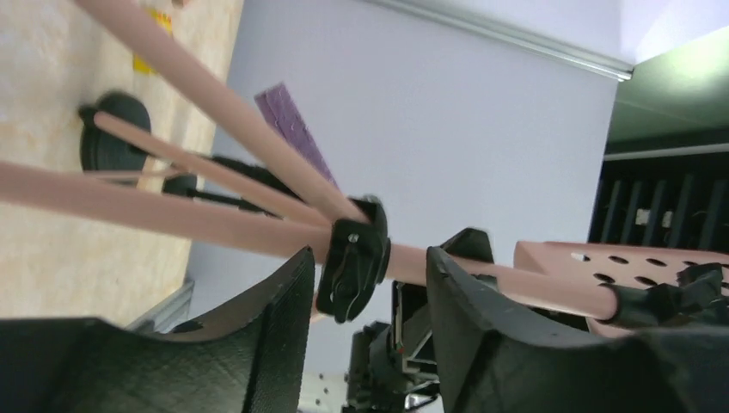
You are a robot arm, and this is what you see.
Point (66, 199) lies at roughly 15.8 cm from the camera.
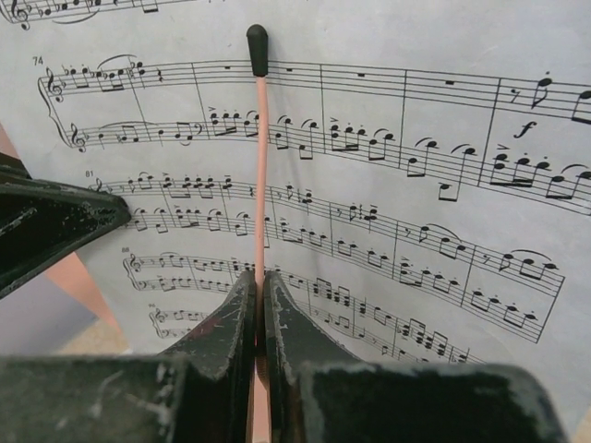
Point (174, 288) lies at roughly 19.5 cm from the camera.
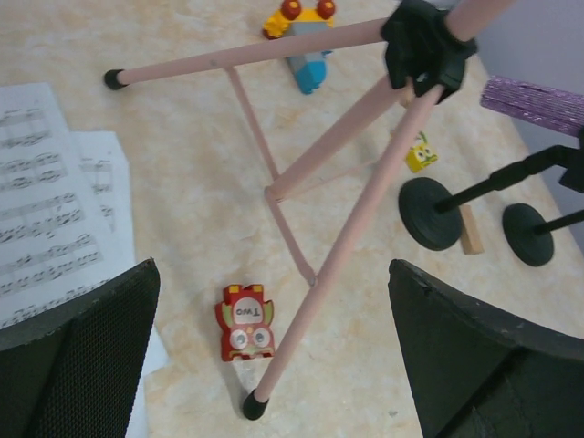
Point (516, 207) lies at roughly 67.8 cm from the camera.
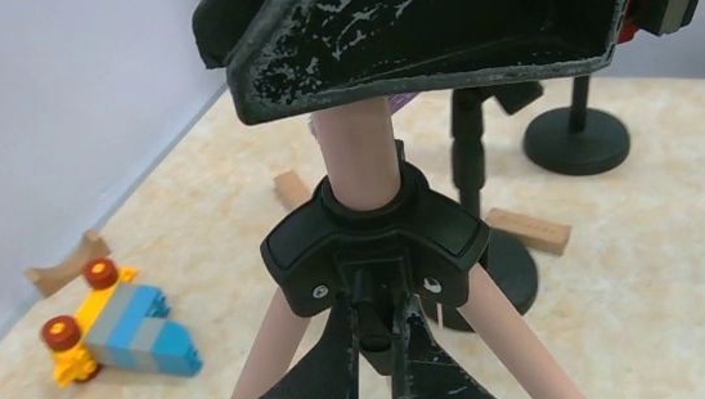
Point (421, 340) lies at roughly 10.7 cm from the camera.
